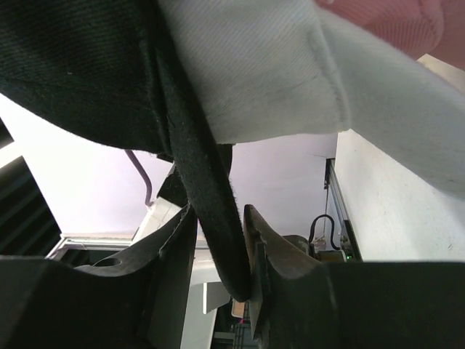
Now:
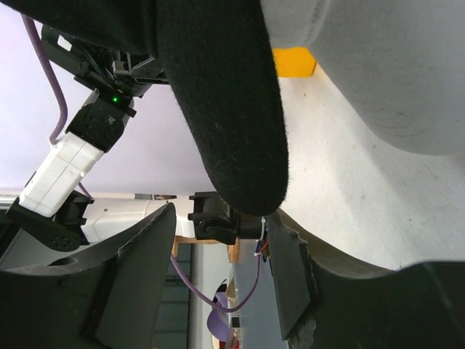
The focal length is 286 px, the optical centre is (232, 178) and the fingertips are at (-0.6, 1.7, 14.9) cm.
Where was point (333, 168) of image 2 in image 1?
[413, 213]
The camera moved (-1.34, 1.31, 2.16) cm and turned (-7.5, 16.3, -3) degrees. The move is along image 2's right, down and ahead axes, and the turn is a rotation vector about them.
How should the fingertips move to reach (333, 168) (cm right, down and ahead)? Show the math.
Same point in image 1: (413, 213)
Lens distortion: small, but there's too little parallax to triangulate reliably
Estimated depth ≈ 30.7 cm
Right of the camera = (x - centre x) * depth / focal length = (333 - 232) * 30.7 / 286 = 10.8 cm
Down from the camera = (y - centre y) * depth / focal length = (168 - 178) * 30.7 / 286 = -1.1 cm
From the fingertips = (right, down, depth) - fingertips = (10.8, -1.1, 30.7) - (-0.6, 1.7, 14.9) = (11.4, -2.8, 15.8) cm
Between the fingers? no
